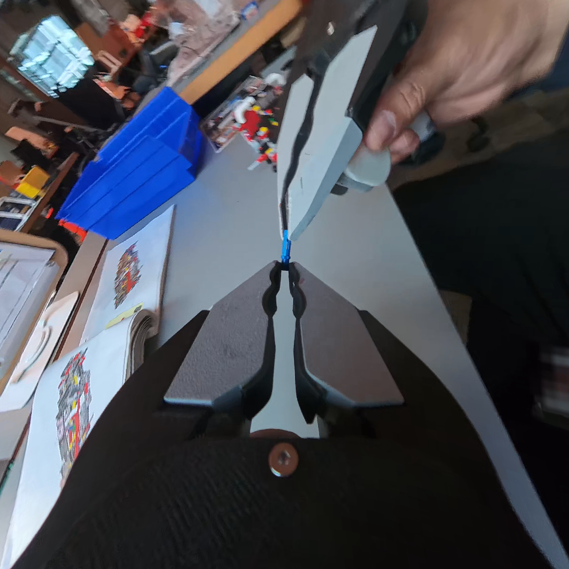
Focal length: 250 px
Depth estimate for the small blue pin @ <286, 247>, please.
Approximately 14.4 cm.

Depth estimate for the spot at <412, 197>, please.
Approximately 39.3 cm.

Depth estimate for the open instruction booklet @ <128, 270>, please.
Approximately 44.4 cm.

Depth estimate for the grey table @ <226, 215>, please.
Approximately 35.5 cm.

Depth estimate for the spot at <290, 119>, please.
Approximately 15.8 cm.

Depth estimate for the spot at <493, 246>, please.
Approximately 30.5 cm.

